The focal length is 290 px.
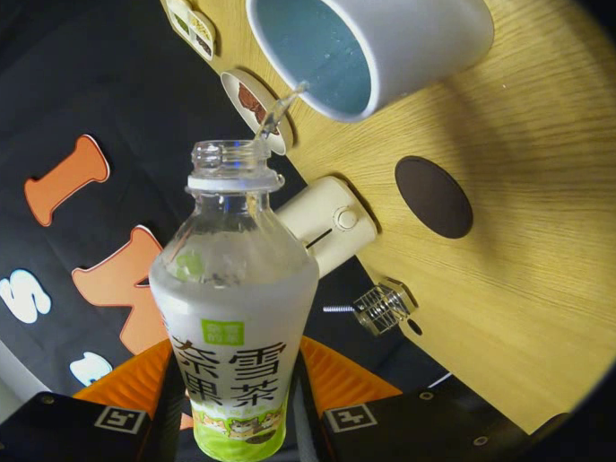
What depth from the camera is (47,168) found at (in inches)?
21.41

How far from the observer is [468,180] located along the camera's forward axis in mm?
201

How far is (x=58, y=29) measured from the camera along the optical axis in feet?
1.493

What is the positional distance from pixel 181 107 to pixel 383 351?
3.118ft

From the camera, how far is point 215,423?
0.108 metres

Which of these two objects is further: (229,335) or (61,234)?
(61,234)

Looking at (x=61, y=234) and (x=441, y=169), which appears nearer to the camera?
(x=441, y=169)

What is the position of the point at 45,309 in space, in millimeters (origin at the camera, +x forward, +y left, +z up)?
(603, 779, -301)

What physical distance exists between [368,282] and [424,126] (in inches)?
24.04

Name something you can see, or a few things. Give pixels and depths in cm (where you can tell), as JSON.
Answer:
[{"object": "bottle", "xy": [234, 305], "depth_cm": 8.0}, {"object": "table", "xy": [553, 241]}, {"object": "cup", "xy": [374, 17]}]

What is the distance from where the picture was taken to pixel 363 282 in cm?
75.0

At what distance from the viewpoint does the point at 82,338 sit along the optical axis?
25.19 inches

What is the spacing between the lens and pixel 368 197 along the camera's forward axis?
397 mm

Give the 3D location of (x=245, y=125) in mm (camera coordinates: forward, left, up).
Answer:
(626, 136, 281)

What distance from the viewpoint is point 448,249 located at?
0.300 metres

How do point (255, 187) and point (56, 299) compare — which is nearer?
point (255, 187)

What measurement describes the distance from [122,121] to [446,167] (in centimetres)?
70.9

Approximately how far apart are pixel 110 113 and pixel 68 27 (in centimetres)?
48.6
